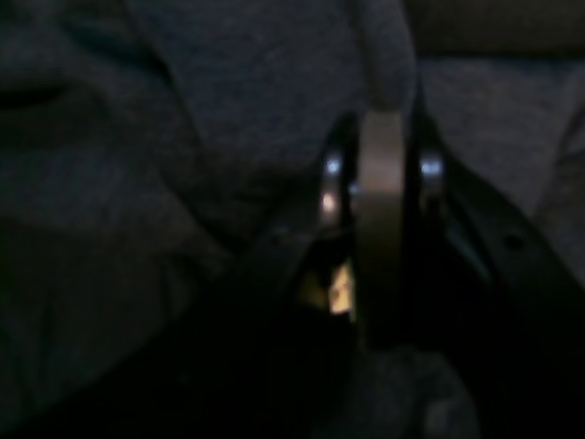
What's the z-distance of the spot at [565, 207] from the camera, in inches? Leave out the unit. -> 5.2
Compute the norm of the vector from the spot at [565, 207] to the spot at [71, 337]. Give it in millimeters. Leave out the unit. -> 137
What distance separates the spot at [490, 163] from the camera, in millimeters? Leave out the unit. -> 127
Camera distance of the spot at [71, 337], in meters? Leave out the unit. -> 0.161
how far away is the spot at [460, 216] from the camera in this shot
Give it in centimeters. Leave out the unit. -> 8.8
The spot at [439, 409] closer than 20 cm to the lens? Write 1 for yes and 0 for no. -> 1
